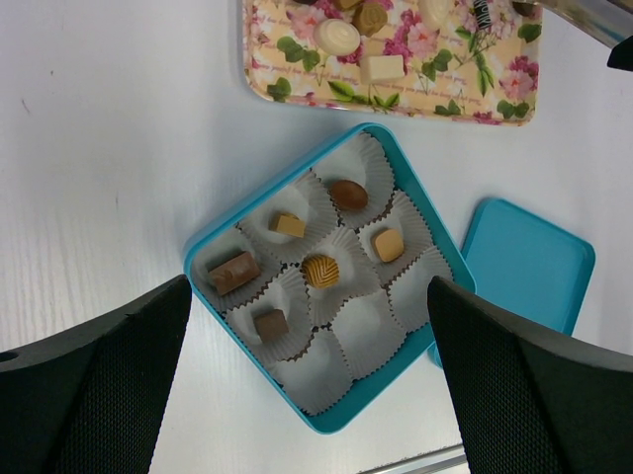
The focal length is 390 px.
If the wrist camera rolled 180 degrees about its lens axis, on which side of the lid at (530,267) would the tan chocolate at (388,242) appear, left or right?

Right.

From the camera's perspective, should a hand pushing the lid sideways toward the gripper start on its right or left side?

Right.

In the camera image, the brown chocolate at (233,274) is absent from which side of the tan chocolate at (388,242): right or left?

Right.

